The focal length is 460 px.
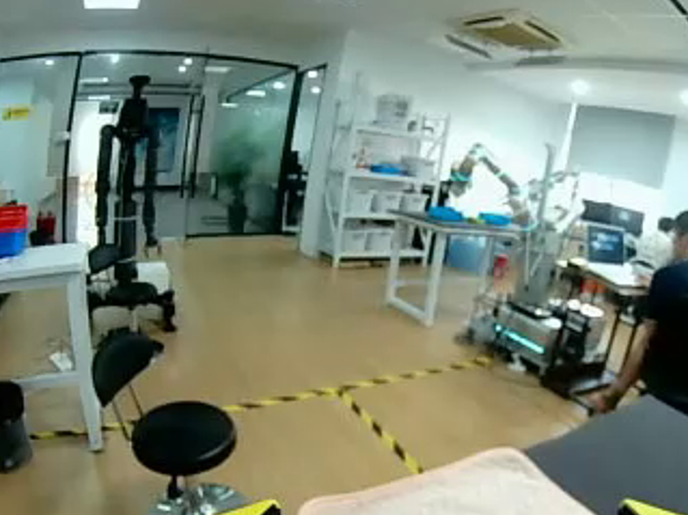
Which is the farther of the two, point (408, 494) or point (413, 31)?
point (413, 31)

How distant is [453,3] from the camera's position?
9.581 feet

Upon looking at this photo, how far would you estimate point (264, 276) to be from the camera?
3.548 meters

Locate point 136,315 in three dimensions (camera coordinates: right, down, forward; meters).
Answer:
(-1.129, 0.264, 2.280)

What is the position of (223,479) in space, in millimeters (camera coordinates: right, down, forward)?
(-429, 703, 1348)

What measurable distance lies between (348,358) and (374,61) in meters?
2.752

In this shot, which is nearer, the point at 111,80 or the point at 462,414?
the point at 462,414

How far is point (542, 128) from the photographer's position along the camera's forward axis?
15.795 ft

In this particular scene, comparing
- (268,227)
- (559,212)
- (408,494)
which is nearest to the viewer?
(408,494)

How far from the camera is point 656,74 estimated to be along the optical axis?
9.552ft

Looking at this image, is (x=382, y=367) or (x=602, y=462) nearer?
(x=602, y=462)

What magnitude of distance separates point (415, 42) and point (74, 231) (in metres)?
3.499

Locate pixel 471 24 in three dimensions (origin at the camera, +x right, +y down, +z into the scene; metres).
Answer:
(0.894, -1.899, 3.220)

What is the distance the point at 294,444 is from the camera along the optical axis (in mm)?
1590

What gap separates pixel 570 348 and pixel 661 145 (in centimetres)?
345.2

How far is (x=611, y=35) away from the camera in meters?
2.736

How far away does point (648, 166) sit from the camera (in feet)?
13.962

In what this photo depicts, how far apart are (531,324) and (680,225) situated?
104.8cm

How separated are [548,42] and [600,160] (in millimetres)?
2161

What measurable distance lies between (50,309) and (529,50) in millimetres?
4257

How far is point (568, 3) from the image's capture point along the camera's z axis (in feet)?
8.083

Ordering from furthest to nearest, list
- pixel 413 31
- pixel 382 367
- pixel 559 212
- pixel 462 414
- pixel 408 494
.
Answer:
pixel 413 31 > pixel 559 212 > pixel 382 367 > pixel 462 414 > pixel 408 494

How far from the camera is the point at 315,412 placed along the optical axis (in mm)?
1817
